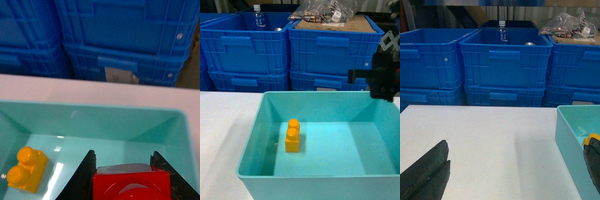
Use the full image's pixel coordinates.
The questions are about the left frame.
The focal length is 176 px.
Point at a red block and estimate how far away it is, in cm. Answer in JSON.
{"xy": [132, 191], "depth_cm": 6.5}
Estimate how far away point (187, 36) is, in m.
0.357
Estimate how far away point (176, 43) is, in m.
0.370
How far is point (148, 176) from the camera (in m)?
0.071
